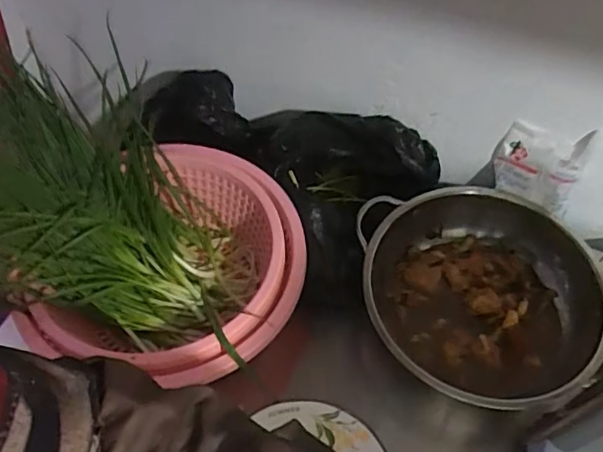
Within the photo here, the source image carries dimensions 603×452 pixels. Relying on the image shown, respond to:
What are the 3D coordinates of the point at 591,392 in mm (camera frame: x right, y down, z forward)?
(237, 136, 446)

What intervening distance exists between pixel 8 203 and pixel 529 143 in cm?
55.7

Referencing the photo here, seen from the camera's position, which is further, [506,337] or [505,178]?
[505,178]

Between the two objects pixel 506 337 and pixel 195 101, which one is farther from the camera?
pixel 195 101

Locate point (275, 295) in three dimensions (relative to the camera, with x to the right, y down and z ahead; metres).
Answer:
(-0.025, 0.069, 0.552)

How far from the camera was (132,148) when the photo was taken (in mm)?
660

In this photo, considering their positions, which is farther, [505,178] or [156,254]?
[505,178]

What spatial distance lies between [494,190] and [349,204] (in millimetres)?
181

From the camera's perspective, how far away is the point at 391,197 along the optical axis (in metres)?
0.674

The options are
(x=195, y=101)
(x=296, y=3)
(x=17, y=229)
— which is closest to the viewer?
(x=17, y=229)

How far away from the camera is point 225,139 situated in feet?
2.425

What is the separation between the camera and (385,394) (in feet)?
2.170

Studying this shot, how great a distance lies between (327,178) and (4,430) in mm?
508

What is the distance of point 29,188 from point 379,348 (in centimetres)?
41.3

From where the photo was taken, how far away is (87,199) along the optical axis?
603 millimetres

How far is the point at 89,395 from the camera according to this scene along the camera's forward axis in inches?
11.41

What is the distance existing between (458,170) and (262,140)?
10.27 inches

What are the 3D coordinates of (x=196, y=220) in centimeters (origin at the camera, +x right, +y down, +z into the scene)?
(-13.1, -0.6, 70.7)

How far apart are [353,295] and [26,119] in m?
0.391

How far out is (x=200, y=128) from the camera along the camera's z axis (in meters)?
0.739

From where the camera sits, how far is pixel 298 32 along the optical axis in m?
0.639

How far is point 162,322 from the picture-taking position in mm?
595

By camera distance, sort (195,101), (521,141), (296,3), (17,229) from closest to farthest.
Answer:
(17,229) < (296,3) < (521,141) < (195,101)
